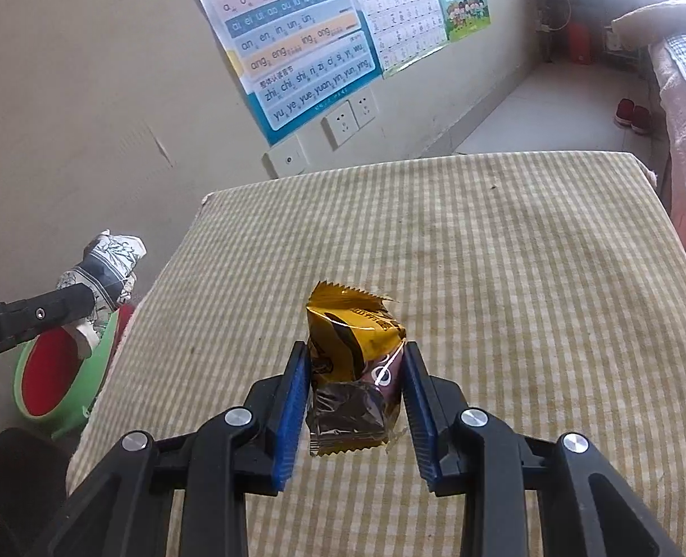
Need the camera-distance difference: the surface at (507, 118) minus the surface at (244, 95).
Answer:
0.621 meters behind.
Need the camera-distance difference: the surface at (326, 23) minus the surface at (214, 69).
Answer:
0.110 meters behind.
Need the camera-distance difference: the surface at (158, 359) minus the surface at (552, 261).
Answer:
0.067 meters behind.
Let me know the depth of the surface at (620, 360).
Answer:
About 0.160 meters from the camera.
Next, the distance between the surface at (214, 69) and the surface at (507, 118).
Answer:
Looks like 1.184 meters.
